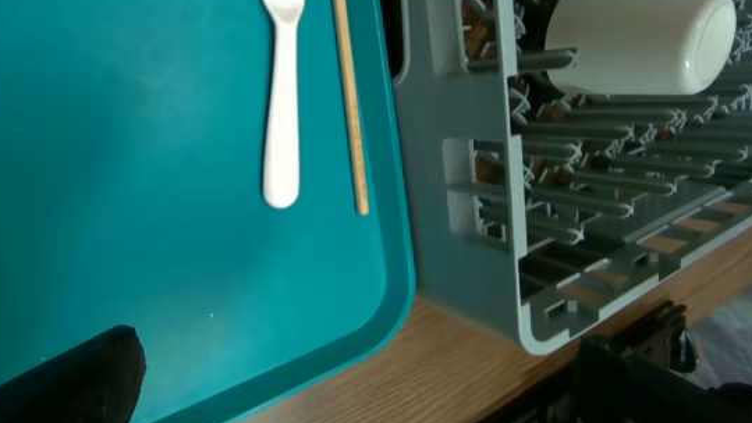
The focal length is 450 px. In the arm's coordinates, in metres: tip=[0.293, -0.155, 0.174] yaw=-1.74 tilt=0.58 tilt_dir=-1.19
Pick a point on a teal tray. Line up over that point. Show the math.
Teal tray: at (96, 224)
Going straight down, the gripper lands at: (198, 203)
Offset right in the picture: about -0.050 m
Offset up in the picture: about -0.008 m
Picture right, in the arm's axes = (cos(yaw), sin(yaw)) = (cos(-1.74), sin(-1.74)) = (-0.168, -0.986)
Picture up, in the arm's axes = (-sin(yaw), cos(yaw)) = (0.986, -0.168)
Move = offset right * picture right + offset up * picture up = -0.050 * (-0.168, -0.986) + (-0.008) * (0.986, -0.168) = (0.001, 0.051) m
New position = tip + move = (0.293, -0.155) + (0.001, 0.051) = (0.294, -0.104) m
Distance to move = sqrt(0.001^2 + 0.051^2) = 0.051 m
Lined up before moving (within 0.02 m)? 0.051 >= 0.02, so no
